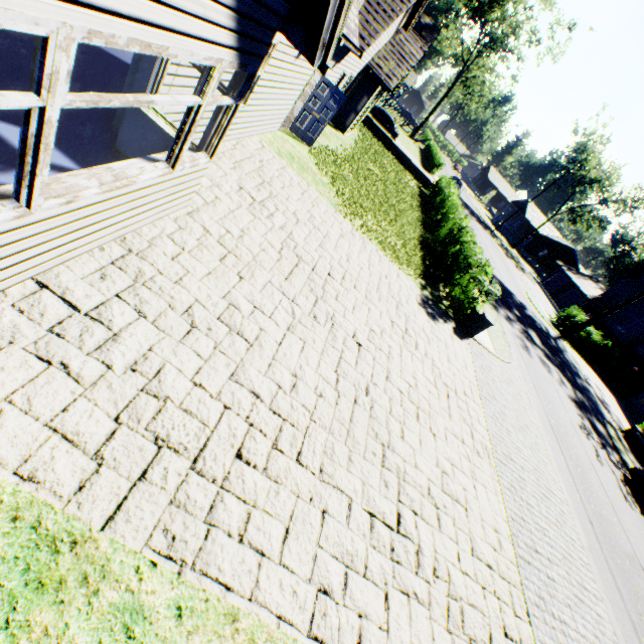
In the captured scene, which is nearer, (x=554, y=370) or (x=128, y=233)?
(x=128, y=233)

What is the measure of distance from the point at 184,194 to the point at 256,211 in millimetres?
2164

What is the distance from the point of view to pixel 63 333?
3385 mm

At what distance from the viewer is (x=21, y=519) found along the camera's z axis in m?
2.46

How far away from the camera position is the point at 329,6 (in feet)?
11.9

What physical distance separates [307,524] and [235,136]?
9.15m

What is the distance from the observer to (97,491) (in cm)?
283

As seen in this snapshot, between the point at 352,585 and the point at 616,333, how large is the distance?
143ft

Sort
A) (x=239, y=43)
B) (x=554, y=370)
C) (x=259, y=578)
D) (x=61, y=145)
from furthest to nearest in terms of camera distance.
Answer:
1. (x=554, y=370)
2. (x=61, y=145)
3. (x=239, y=43)
4. (x=259, y=578)

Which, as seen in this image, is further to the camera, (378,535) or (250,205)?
(250,205)

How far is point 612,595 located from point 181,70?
14049 millimetres

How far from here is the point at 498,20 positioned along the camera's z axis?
3697cm

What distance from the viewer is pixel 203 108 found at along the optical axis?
13.1 ft

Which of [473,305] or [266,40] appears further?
[473,305]

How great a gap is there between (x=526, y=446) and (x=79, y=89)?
13.5m

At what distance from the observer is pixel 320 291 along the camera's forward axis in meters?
7.16

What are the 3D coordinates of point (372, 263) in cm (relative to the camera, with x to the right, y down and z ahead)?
(160, -186, 1015)

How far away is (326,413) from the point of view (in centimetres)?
514

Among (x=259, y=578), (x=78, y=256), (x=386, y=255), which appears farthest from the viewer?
(x=386, y=255)

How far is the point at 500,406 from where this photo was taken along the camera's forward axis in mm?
9969

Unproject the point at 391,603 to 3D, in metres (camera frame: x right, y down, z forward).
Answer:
(0.87, 3.49, 3.99)

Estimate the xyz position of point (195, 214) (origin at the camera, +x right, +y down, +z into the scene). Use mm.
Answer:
(-2318, -1967, 5910)

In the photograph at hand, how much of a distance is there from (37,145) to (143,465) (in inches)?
113
